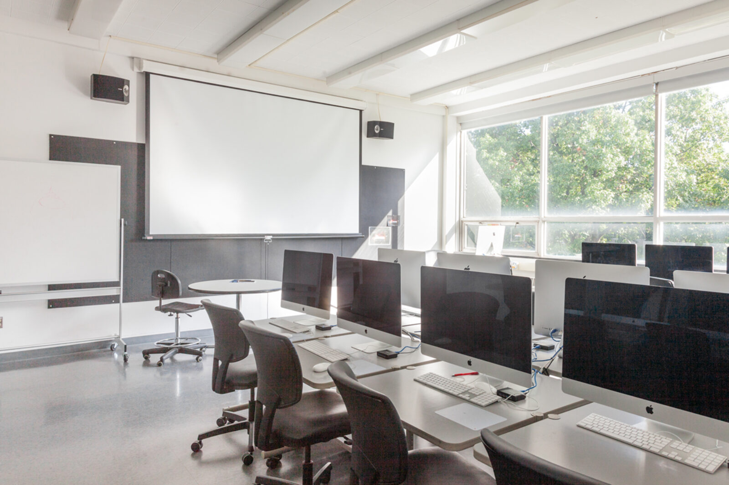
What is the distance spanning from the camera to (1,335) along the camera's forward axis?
4340mm

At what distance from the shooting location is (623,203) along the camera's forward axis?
5688mm

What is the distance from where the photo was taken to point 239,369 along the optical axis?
2.77 metres

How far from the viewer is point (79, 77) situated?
183 inches

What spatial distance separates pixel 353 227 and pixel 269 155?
5.25 feet

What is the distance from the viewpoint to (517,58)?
5.27 metres

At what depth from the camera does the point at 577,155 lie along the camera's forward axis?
6.12 metres

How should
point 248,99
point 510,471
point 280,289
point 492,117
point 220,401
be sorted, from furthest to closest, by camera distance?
point 492,117, point 248,99, point 280,289, point 220,401, point 510,471

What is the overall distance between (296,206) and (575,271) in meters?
4.14

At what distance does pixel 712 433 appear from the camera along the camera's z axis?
4.36ft

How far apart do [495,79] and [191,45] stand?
143 inches

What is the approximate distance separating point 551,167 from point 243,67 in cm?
436

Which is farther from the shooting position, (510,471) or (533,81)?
(533,81)

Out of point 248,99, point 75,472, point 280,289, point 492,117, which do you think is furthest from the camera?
point 492,117

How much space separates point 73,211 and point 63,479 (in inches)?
112

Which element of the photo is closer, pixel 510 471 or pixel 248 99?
pixel 510 471

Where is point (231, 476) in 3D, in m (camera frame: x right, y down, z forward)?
(-0.73, 1.29, 2.49)

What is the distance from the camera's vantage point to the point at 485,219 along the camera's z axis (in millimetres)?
7375

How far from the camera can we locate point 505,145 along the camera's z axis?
7086 millimetres

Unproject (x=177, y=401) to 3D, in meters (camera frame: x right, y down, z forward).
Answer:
(-1.42, 1.22, 3.46)

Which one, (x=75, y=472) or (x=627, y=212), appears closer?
(x=75, y=472)

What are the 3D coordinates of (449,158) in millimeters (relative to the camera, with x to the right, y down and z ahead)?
(1423, -1423, 7641)

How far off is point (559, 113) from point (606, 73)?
88 centimetres
